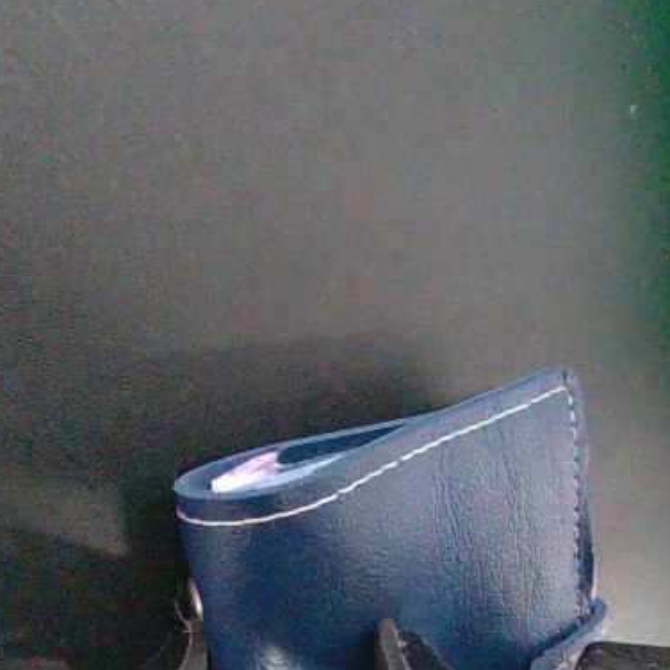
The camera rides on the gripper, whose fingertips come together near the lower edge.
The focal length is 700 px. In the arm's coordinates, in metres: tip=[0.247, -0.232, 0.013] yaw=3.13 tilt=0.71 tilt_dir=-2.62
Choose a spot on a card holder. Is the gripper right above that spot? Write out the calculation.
Card holder: pixel (432, 544)
Going straight down, the gripper lands at: (294, 665)
Error right in the picture ≈ 0.015 m
Error up in the picture ≈ 0.017 m
Picture right, in the arm's axes = (cos(yaw), sin(yaw)) = (cos(3.13), sin(3.13)) = (-1.000, 0.012)
Picture up, in the arm's axes = (-sin(yaw), cos(yaw)) = (-0.012, -1.000)
Move = error right · picture right + error up · picture up = 0.015 · (-1.000, 0.012) + 0.017 · (-0.012, -1.000) = (-0.015, -0.017) m
Target = tip + move = (0.247, -0.232) + (-0.015, -0.017) = (0.232, -0.249) m
Distance to move = √((-0.015)² + (-0.017)²) = 0.023 m
Lined up (within 0.02 m)? 0.023 ≥ 0.02, so no
